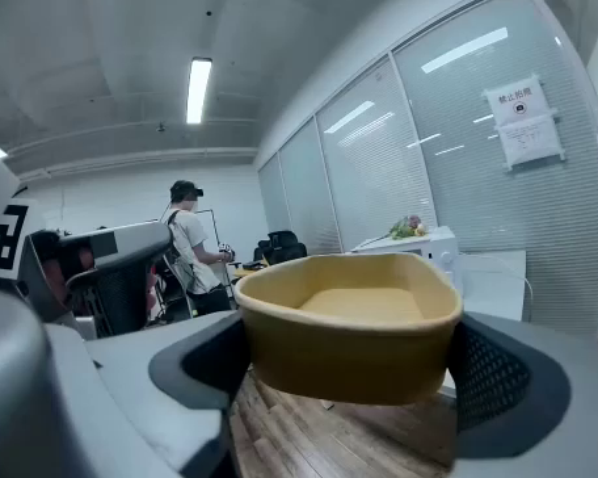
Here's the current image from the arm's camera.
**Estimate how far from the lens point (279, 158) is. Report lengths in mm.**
3399 mm

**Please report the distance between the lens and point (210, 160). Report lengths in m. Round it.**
4.29 m

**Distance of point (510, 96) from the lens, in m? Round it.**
0.57 m

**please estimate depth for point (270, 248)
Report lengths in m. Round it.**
2.37 m

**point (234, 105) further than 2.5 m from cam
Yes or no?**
Yes

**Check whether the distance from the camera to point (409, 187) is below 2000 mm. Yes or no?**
Yes

